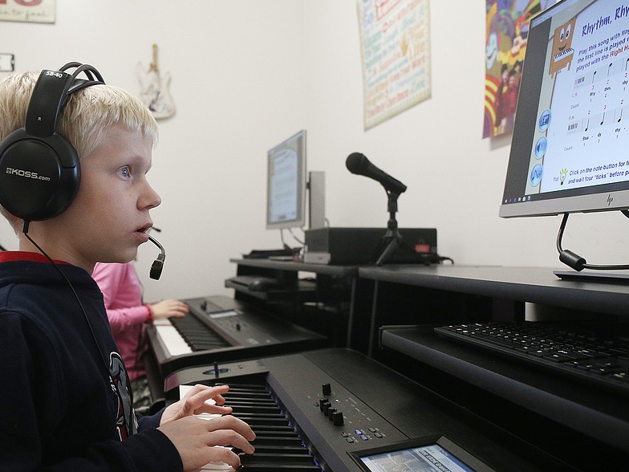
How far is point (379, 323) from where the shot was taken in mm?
1139

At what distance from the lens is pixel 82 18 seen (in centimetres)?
283

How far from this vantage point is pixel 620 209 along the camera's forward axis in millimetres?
719

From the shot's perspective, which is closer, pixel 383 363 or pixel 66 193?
pixel 66 193

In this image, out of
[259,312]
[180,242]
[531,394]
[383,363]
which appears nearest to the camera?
[531,394]

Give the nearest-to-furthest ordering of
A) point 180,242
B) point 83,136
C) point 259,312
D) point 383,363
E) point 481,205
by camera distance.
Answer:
1. point 83,136
2. point 383,363
3. point 481,205
4. point 259,312
5. point 180,242

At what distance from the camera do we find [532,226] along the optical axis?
129 cm

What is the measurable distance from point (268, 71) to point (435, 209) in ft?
5.43

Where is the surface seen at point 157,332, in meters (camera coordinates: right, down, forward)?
(-0.51, 0.31, 1.81)

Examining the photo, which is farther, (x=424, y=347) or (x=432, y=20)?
(x=432, y=20)

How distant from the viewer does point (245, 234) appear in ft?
9.77

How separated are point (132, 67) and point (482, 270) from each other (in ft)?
7.98

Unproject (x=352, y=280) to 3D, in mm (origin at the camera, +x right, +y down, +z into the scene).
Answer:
(80, 94, 1194)

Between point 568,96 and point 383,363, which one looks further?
point 383,363

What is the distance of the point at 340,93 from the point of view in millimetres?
2550

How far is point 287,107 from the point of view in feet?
9.97

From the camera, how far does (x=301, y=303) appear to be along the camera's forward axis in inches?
69.2

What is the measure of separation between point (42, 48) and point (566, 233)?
8.55ft

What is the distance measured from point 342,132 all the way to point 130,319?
1203mm

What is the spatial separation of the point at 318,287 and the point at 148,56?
182 cm

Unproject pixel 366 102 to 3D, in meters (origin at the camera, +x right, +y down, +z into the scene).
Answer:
(0.20, -0.52, 2.24)

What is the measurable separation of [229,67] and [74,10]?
80cm

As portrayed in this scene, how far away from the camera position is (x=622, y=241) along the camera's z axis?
1074 mm
